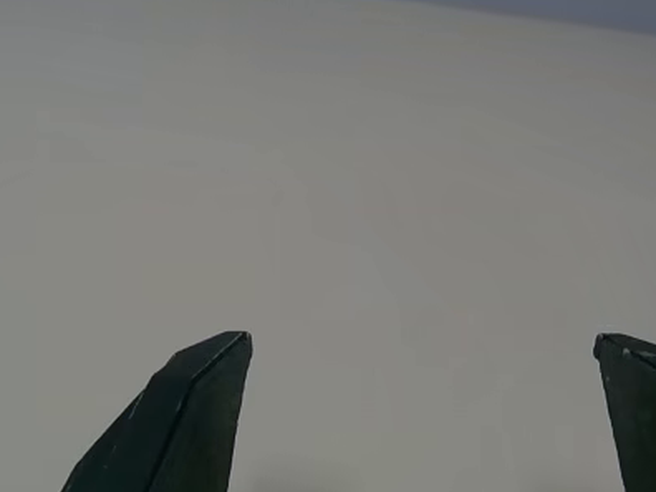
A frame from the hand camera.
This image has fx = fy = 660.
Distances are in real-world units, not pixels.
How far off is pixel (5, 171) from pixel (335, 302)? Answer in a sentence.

The distance is about 18.0 centimetres.

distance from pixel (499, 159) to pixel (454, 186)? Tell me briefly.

5.8 centimetres or so.

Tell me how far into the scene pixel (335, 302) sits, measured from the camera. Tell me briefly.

Roughly 23.8 centimetres.

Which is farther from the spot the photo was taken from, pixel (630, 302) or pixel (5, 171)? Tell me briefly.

Pixel (5, 171).

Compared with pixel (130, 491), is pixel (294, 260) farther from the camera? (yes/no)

yes

